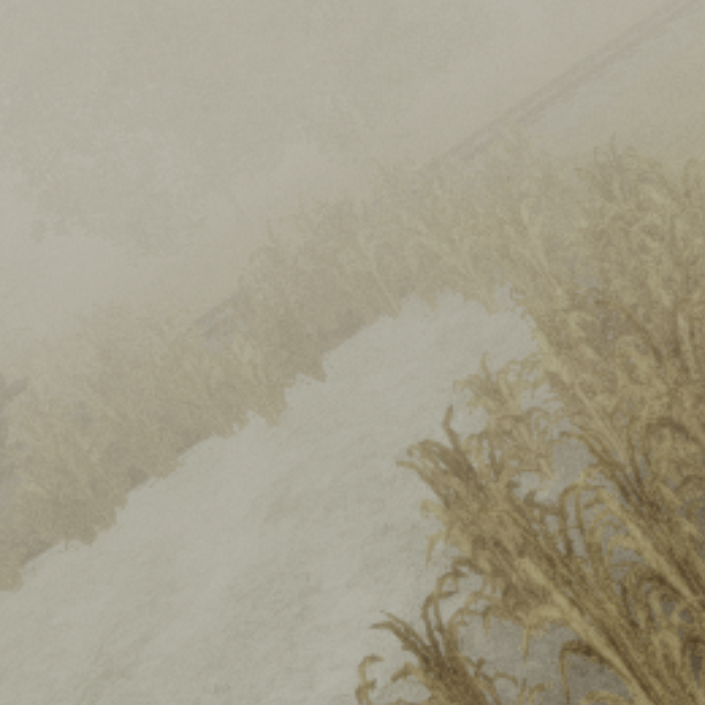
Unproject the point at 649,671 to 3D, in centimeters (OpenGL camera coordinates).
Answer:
(177, -186, -520)

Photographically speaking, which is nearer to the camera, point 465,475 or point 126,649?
point 465,475

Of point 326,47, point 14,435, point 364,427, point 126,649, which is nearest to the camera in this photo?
point 126,649

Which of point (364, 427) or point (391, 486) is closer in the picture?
point (391, 486)

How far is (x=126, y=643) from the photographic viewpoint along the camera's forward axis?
10.8 metres

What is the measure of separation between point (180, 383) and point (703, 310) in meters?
8.97

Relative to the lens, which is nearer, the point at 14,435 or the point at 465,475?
the point at 465,475

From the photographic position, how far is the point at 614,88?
60.0 ft

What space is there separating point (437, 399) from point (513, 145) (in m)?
5.33

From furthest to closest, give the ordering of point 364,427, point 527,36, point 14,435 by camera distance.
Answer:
1. point 527,36
2. point 14,435
3. point 364,427

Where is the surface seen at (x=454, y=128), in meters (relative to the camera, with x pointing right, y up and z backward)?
(3.04, 6.64, -24.79)

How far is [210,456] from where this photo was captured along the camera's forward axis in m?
14.5

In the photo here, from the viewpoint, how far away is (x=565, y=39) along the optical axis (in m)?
28.1

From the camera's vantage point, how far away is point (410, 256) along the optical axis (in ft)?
45.9

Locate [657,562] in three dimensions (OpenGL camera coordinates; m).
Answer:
(1.77, -1.19, -5.01)

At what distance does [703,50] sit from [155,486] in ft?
45.2

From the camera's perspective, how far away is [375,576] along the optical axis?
885 cm

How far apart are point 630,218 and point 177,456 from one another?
29.2 feet

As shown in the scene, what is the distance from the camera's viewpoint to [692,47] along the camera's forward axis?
18.0 metres

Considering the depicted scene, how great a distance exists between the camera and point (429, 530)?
8958 mm

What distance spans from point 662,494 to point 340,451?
278 inches

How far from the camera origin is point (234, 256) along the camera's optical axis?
27.4 meters
